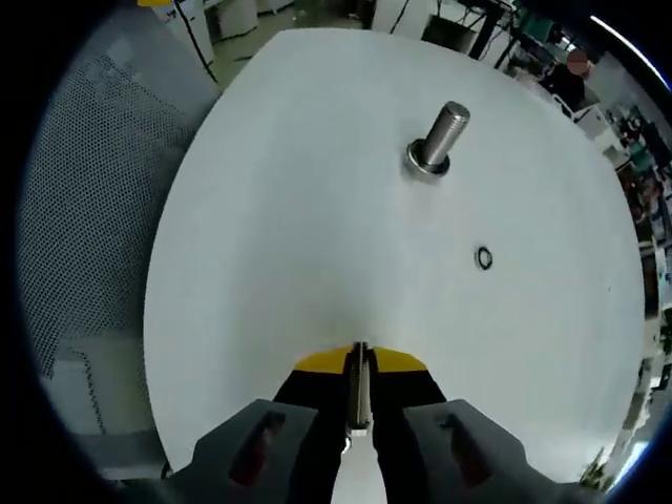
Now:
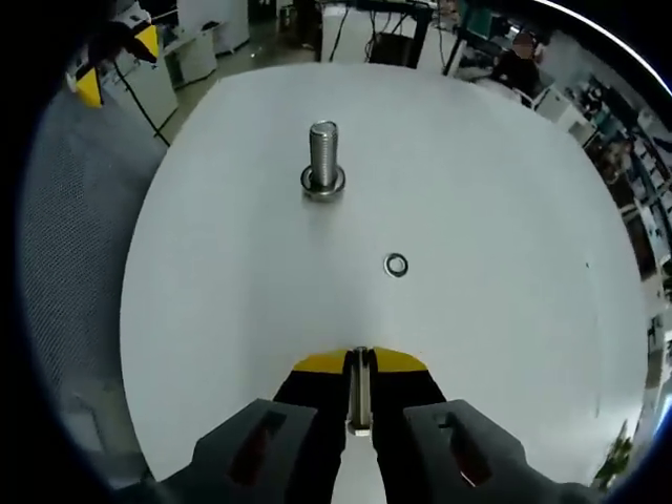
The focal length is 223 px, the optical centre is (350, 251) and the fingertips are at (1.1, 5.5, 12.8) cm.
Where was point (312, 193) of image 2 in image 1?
[416, 170]
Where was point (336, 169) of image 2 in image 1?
[443, 150]
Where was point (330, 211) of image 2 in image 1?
[428, 191]
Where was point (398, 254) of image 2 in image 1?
[484, 247]
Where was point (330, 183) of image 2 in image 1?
[438, 162]
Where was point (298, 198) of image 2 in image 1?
[393, 172]
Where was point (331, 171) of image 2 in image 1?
[443, 151]
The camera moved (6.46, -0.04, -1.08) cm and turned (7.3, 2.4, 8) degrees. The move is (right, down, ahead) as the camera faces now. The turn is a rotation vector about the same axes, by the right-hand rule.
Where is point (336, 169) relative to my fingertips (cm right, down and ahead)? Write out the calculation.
Same point in image 1: (443, 150)
Lens distortion: too large to triangulate
Depth by eye ≈ 16.8 cm
Right of the camera ≈ -1.1 cm
Down from the camera ≈ -6.5 cm
From the fingertips = (right, down, depth) - fingertips = (-1.1, -6.5, 16.8) - (1.1, 5.5, 12.8) = (-2.2, -12.0, 4.0) cm
Between the fingers? no
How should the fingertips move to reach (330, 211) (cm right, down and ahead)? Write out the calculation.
Same point in image 1: (428, 191)
Lens distortion: small
Without the rotation = (428, 191) rotated by (-7.3, -2.4, -8) degrees = (409, 212)
Shift in x = 409 - 330 = 79 px
Pixels from centre = 409 - 350 = 59 px
Depth = (focal length × move right - pixels from centre × move ahead) / shift = (223 × 6.46 - 59 × (-1.08)) / 79 = (1440.58 - (-63.72)) / 79 = 1504.3 / 79 = 19.0 cm
Right of the camera = (x - centre x) × depth / focal length = (330 - 350) × 19.0 / 223 = -1.7 cm
Down from the camera = (y - centre y) × depth / focal length = (211 - 251) × 19.0 / 223 = -3.4 cm
From the fingertips = (right, down, depth) - fingertips = (-1.7, -3.4, 19.0) - (1.1, 5.5, 12.8) = (-2.8, -8.9, 6.2) cm
Between the fingers? no
